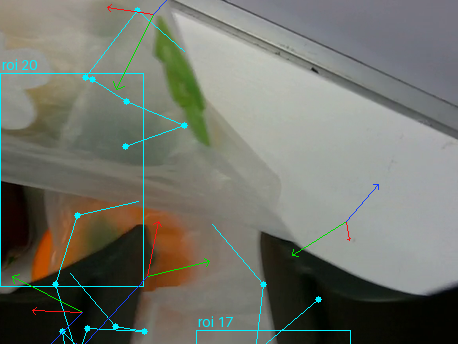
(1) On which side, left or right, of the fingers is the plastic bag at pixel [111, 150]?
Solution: left
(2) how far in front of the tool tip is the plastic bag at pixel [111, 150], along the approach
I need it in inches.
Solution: 2.6 in
